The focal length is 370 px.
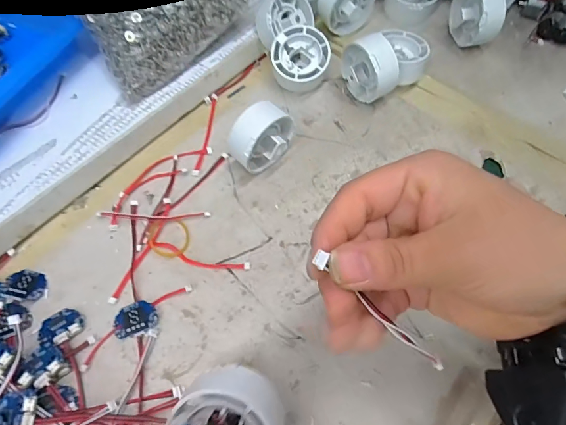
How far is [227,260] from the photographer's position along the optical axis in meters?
0.281

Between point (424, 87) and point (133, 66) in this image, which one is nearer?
point (133, 66)

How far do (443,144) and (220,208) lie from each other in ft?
0.656

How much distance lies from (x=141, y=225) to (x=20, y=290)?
9.1 cm

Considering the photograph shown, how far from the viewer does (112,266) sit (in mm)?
279

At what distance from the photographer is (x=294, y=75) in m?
0.340

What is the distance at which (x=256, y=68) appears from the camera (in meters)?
0.378

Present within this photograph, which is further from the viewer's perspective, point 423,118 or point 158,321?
point 423,118

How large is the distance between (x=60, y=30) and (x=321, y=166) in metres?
0.288

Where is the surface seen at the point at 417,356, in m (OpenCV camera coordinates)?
(0.088, 0.093, 0.243)

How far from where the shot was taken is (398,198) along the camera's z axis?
0.151 meters

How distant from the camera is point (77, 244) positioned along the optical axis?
0.945 ft

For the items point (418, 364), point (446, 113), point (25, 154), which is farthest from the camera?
point (446, 113)

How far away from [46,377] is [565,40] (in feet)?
1.772

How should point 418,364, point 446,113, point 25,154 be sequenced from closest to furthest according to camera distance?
point 418,364, point 25,154, point 446,113

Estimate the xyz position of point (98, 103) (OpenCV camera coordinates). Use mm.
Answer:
(-160, -94, 323)

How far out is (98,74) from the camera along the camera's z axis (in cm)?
34.1

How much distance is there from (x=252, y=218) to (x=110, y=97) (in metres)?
0.168

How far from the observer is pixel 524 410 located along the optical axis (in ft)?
0.472

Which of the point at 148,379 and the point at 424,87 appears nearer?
the point at 148,379

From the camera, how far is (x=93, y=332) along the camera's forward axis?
0.842 feet

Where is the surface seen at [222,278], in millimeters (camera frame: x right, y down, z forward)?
(-44, 48, 274)

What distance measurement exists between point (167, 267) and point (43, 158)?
134 mm
